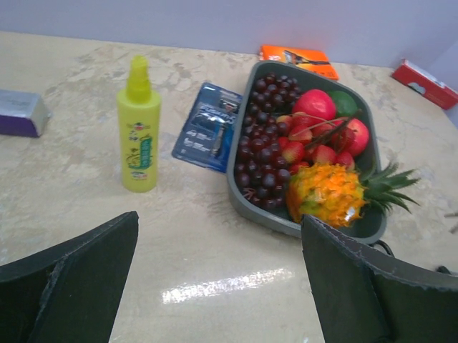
[request] my fingertips and the yellow bottle: how far apart? I need it in centimetres. Format: JSON
[reply] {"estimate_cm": 17.5}
[request] Looking at the image, how far left or right of the fingertips is the dark fruit bowl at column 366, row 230? I need it in centimetres. Format: JSON Positive means right.
[reply] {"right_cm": 21.5}
[request] How far forward, along the gripper's axis, is the dark fruit bowl from the tips of the jaws? I need it in centimetres. Format: JSON
[reply] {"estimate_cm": 13.8}
